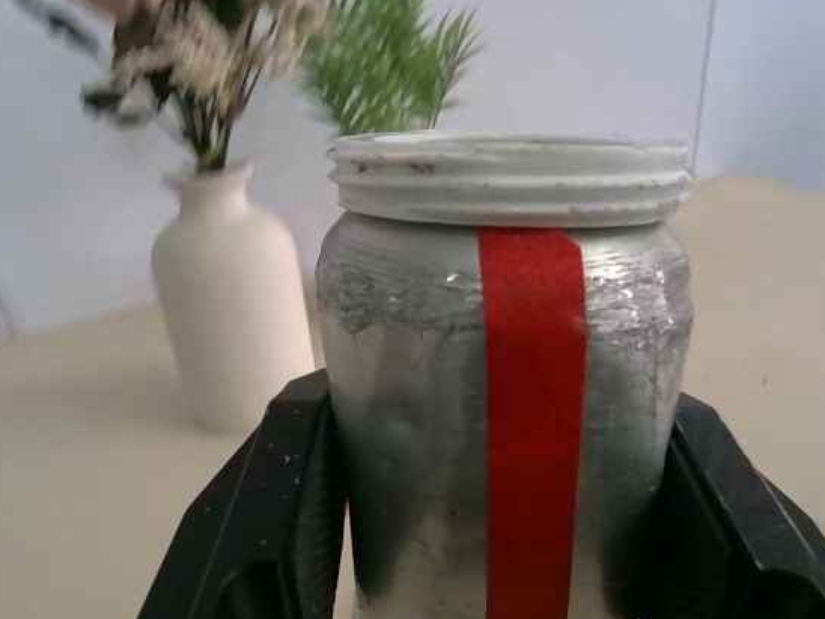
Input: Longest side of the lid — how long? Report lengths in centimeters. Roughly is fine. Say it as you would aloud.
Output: Four centimetres.
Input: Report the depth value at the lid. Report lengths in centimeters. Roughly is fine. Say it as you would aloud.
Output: Six centimetres.
